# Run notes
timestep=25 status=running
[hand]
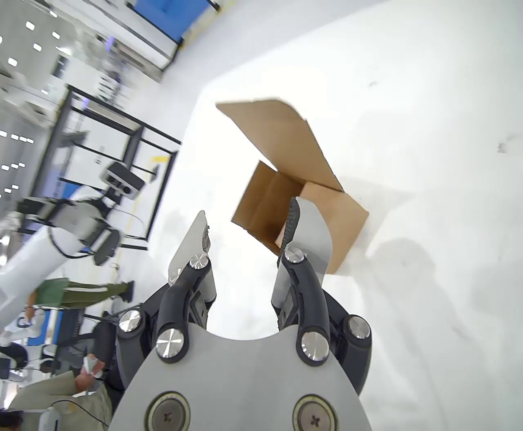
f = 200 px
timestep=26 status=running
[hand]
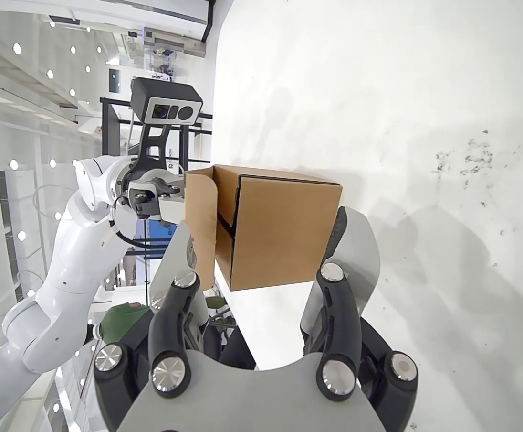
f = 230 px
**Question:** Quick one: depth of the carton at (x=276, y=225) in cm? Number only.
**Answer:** 16

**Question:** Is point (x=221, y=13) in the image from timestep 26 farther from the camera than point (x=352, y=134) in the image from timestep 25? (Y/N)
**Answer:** Y

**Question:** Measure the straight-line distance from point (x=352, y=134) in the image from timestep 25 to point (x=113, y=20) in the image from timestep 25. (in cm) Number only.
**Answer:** 459

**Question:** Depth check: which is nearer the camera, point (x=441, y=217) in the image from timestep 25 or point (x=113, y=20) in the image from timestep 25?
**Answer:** point (x=441, y=217) in the image from timestep 25

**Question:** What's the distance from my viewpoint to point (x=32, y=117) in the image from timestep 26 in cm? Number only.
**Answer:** 402

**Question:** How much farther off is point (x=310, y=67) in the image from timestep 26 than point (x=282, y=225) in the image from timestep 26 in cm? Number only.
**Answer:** 5

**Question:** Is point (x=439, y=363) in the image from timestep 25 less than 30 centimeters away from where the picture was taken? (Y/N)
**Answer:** Y

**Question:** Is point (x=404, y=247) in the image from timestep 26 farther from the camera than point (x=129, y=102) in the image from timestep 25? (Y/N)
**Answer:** N

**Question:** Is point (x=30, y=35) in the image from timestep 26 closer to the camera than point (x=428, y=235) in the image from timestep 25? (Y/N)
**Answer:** N

